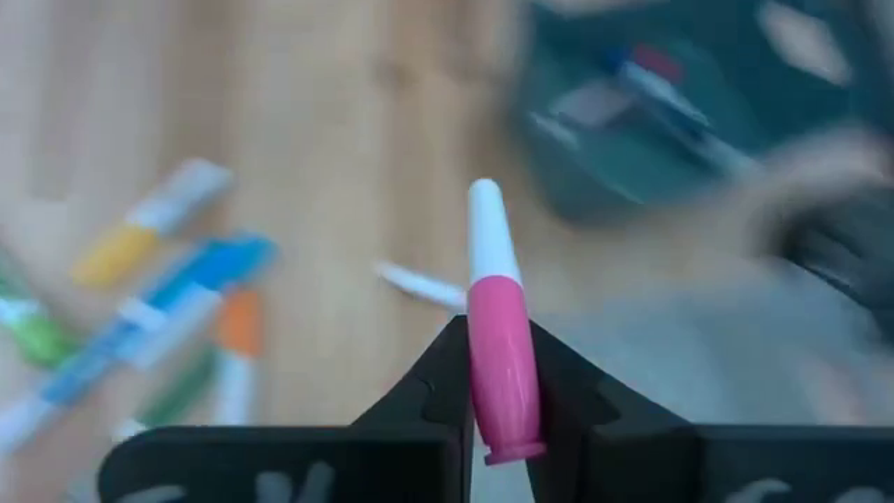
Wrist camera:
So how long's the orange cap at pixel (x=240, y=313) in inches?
Approximately 1.3 inches.
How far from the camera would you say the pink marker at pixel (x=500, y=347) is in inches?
Approximately 3.3 inches.
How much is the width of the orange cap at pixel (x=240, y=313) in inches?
Approximately 0.9 inches.
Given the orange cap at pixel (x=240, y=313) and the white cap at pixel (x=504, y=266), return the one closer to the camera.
The white cap.
